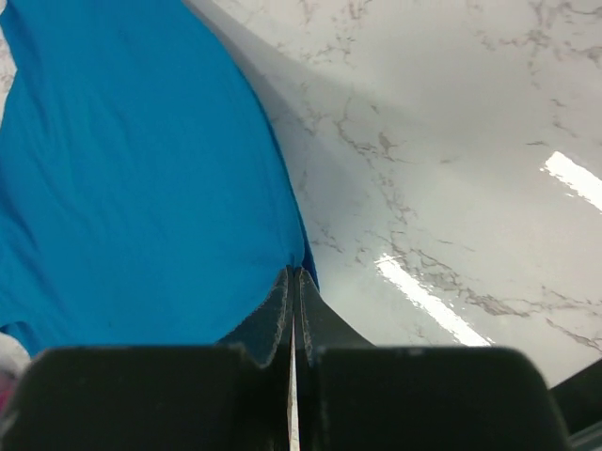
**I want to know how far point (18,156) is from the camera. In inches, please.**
Point (18,156) appears at a camera distance of 17.6in.

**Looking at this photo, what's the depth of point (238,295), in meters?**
Point (238,295) is at a depth of 0.315m.

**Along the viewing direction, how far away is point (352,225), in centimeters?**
Point (352,225) is at a depth of 25.8cm.

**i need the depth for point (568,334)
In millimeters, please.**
The camera is separated from point (568,334) by 206mm.

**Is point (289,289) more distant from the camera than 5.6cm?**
yes

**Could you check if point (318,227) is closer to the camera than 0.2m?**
no

